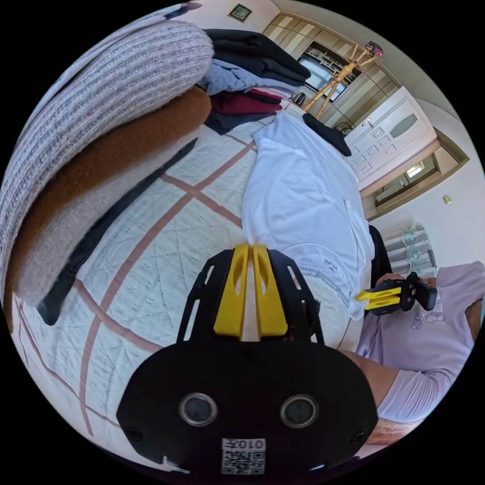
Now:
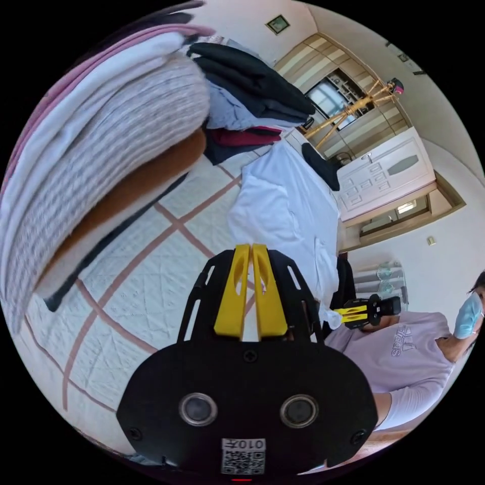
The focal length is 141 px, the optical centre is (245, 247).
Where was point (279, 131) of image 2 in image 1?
[279, 99]
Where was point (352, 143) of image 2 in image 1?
[348, 112]
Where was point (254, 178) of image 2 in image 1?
[269, 140]
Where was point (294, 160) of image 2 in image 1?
[301, 129]
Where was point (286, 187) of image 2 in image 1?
[303, 150]
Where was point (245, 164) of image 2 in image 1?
[254, 132]
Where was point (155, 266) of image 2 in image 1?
[171, 244]
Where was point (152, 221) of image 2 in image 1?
[161, 193]
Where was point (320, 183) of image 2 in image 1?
[331, 149]
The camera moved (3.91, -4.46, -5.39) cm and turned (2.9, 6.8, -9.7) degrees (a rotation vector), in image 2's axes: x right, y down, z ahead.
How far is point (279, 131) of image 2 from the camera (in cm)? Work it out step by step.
Match in image 1: (279, 99)
Lens distortion: too large to triangulate
Depth ≈ 41.4 cm
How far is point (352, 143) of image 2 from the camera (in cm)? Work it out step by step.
Match in image 1: (348, 112)
Lens distortion: too large to triangulate
Depth ≈ 217.1 cm
